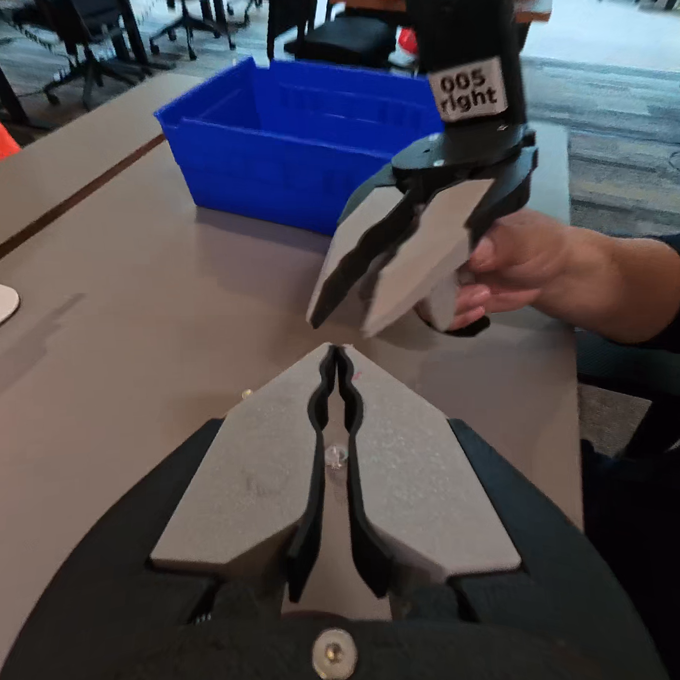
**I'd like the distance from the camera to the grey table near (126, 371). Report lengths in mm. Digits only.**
327

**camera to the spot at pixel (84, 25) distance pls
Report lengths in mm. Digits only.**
2402

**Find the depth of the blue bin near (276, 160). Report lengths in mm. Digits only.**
410

